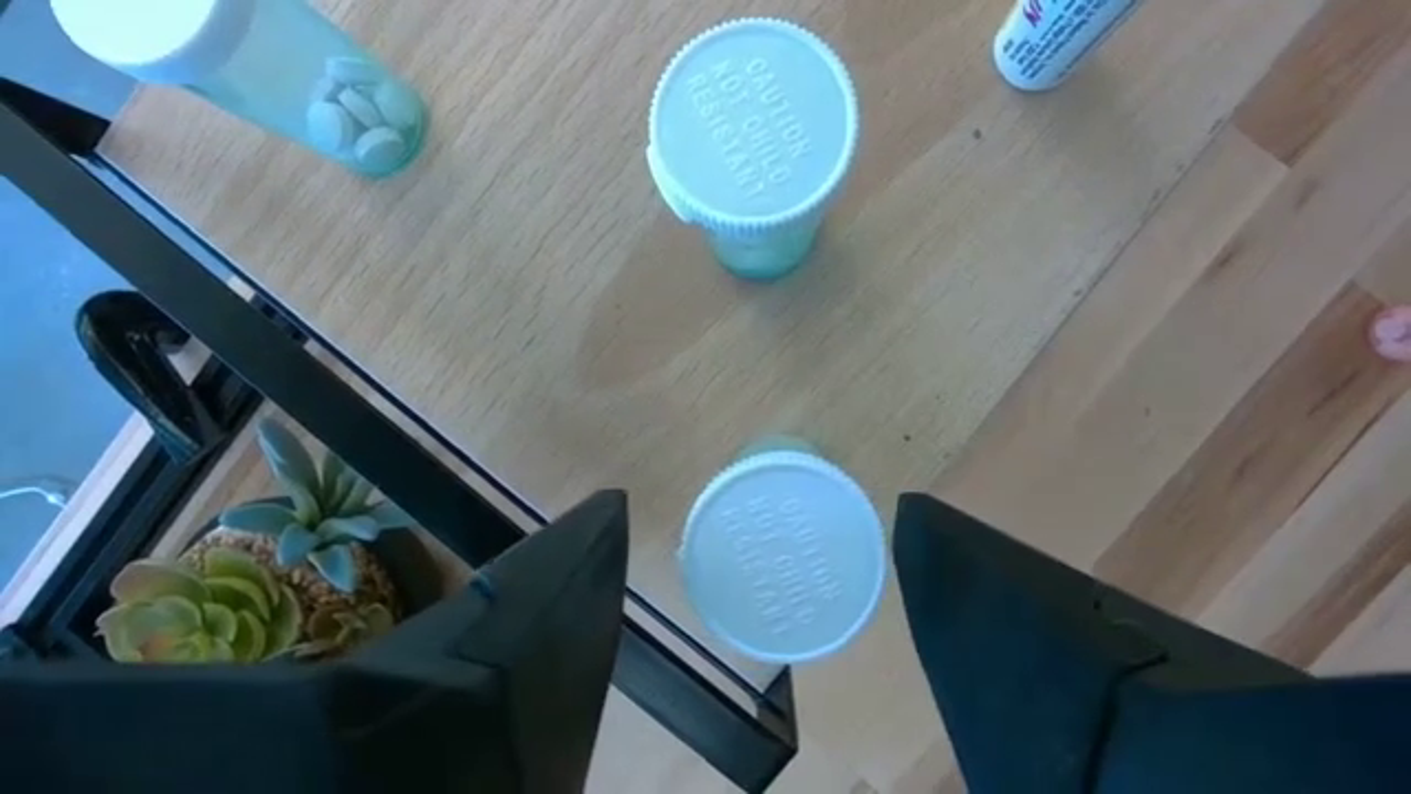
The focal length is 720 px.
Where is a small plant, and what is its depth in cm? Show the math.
Pixel: (245, 583)
Endpoints: (108, 610), (295, 603)
Apparent span = sqrt((295 - 108)^2 + (610 - 603)^2) = 187 px
Actual span ≈ 6.0 cm
Distance = focal length * actual span / apparent span = 720 * 6.0 / 187 = 23.1 cm
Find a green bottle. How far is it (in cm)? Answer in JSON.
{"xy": [783, 559], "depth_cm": 9.0}
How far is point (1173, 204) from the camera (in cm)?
27.8
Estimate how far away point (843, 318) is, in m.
0.148
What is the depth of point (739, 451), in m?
0.151
